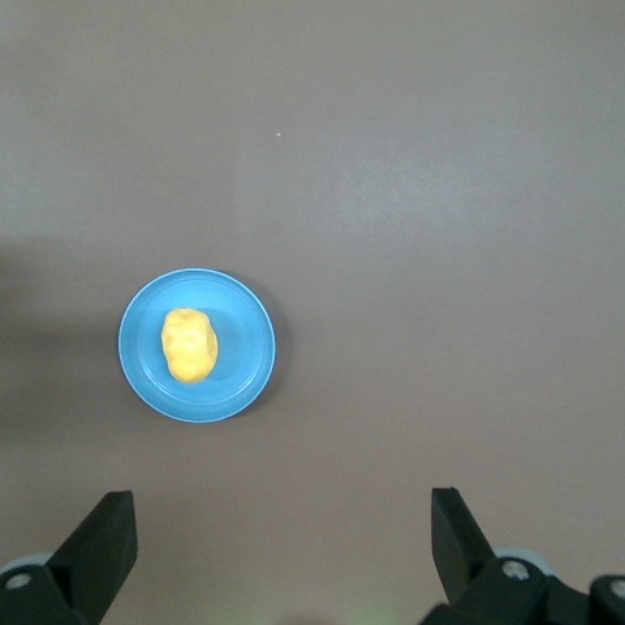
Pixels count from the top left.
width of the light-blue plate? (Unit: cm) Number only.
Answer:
19.9
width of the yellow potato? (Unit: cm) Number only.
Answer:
6.3
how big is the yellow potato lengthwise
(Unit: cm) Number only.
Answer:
8.9
